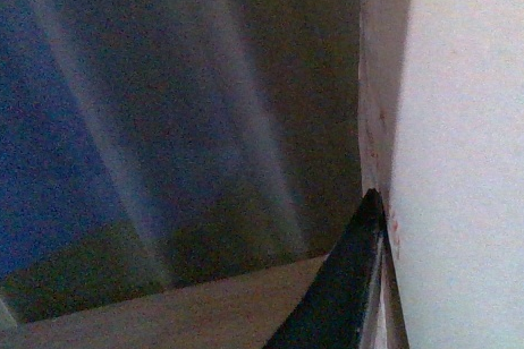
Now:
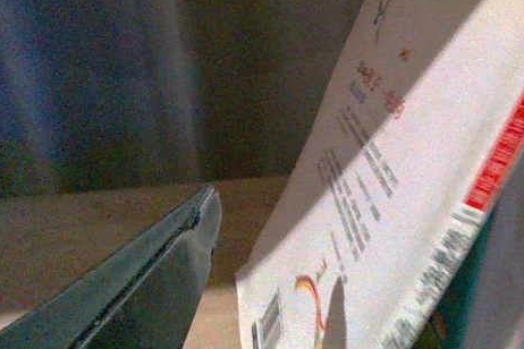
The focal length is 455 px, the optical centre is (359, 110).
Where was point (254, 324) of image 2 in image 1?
out of view
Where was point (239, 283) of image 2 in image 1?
out of view
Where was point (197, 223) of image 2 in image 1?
on the gripper
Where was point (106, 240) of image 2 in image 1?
out of view
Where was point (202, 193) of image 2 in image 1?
on the gripper
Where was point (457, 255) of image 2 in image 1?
out of view
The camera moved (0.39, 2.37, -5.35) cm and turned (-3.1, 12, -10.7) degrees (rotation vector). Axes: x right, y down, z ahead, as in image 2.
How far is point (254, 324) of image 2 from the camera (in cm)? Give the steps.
Match in image 1: out of view, so can't triangulate
Estimated depth: about 22.6 cm
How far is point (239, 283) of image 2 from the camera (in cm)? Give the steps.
Match in image 1: out of view, so can't triangulate
Estimated depth: about 26.4 cm
